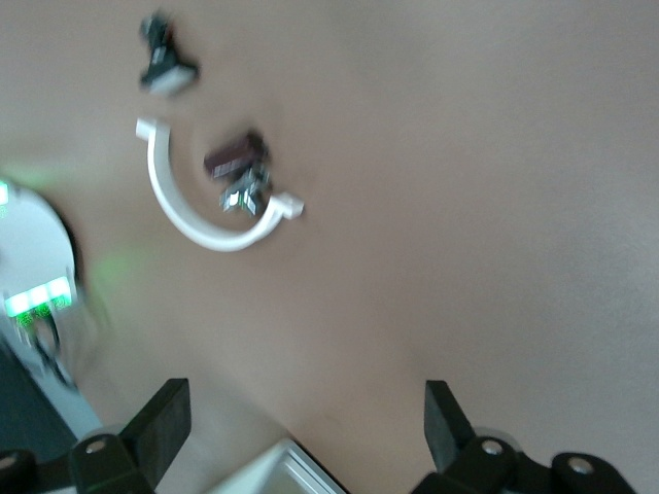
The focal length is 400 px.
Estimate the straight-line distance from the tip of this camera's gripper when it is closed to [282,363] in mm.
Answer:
335

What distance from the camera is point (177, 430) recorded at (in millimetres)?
139

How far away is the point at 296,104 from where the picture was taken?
1.180 feet

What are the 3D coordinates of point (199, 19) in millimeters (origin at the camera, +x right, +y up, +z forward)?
(-124, 215, 367)

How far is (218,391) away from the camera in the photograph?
55.7 centimetres

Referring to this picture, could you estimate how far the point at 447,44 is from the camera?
29.6 centimetres

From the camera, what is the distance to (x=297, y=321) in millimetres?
452

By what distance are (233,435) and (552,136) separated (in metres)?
0.553

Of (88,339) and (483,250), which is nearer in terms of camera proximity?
(483,250)

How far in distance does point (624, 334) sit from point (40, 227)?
67.2cm

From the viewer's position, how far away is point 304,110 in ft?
1.178

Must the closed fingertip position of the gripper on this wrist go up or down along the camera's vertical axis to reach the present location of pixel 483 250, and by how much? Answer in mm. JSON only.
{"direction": "up", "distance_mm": 63}

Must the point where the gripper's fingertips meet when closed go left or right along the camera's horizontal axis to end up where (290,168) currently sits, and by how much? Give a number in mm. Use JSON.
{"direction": "left", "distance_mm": 30}

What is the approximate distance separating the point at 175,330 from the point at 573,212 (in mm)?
487

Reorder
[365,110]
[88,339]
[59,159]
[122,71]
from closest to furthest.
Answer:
[365,110] < [122,71] < [59,159] < [88,339]

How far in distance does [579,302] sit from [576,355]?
0.170 ft

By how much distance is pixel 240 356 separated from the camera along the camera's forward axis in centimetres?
51.3

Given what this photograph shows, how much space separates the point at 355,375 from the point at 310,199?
20.4 cm

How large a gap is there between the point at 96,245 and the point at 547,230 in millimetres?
547

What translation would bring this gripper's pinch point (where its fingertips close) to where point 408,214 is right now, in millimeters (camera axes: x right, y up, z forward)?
(78, 95, 192)

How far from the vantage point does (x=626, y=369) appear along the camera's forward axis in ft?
1.087

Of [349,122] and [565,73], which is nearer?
[565,73]

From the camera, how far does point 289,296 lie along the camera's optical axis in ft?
1.454

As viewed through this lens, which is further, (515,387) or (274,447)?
(274,447)

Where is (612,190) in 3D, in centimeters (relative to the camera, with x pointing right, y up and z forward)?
(20.4, 4.4, 28.9)

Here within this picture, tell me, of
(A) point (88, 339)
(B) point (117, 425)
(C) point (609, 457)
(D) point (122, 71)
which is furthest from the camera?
(B) point (117, 425)

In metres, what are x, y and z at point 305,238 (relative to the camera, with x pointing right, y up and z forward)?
(-0.028, 0.013, 0.408)
